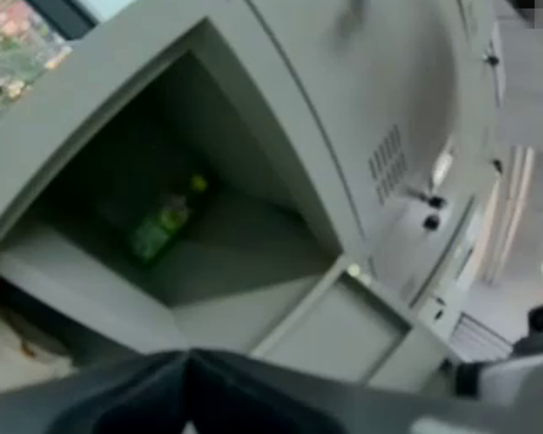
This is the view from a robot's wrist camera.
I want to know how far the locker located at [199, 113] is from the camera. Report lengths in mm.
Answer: It's about 299 millimeters away.
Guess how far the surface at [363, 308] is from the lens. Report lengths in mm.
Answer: Close to 257 millimeters.
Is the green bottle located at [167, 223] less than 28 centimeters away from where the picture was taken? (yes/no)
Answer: no
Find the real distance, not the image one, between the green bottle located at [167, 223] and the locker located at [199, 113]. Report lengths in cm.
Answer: 18.0 centimeters
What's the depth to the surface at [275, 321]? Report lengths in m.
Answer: The depth is 0.273 meters.
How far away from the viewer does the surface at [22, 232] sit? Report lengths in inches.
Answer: It's 6.1 inches away.
